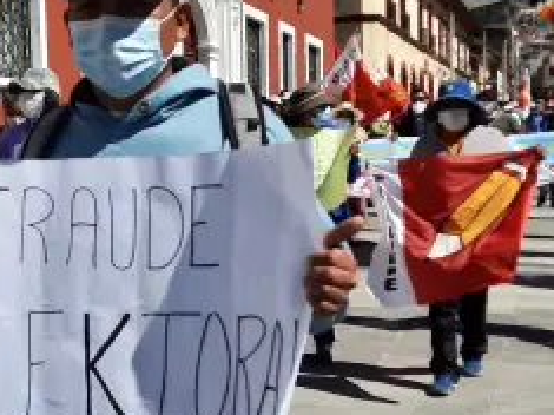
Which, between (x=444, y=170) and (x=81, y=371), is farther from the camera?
(x=444, y=170)

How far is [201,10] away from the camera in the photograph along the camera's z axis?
20.7m

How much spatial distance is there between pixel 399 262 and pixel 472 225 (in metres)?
0.40

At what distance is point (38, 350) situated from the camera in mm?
1803

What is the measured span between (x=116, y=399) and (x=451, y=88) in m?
4.39

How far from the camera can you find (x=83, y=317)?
1794mm

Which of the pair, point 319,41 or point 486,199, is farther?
point 319,41

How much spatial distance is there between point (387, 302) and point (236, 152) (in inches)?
138

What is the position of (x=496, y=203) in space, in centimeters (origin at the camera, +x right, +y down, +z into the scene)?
(107, -1, 522)

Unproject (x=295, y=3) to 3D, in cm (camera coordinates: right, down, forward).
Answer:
(48, -576, 2901)

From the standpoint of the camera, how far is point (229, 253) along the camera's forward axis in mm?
1764

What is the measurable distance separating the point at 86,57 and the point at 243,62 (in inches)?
849

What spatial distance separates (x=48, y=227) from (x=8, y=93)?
15.7 ft

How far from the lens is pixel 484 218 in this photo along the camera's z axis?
520 centimetres

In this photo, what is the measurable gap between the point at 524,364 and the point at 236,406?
5.06 metres

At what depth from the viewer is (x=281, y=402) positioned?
172 centimetres

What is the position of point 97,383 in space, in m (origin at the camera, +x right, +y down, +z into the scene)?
(-0.32, 0.32, 1.78)

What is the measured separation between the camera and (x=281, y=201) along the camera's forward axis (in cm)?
171

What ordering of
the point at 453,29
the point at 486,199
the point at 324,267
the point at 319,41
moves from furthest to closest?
the point at 453,29 → the point at 319,41 → the point at 486,199 → the point at 324,267

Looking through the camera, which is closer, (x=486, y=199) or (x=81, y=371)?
(x=81, y=371)

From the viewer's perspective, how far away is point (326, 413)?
17.2ft

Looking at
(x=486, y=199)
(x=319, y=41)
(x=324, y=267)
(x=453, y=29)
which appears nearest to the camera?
(x=324, y=267)

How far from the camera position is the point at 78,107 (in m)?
2.02
